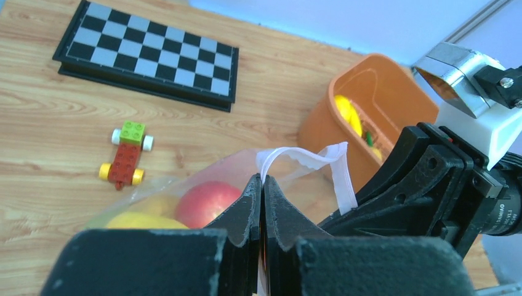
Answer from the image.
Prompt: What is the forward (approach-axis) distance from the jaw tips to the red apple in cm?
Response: 3.7 centimeters.

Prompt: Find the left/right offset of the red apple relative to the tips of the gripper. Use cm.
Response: Left 4.7 centimeters.

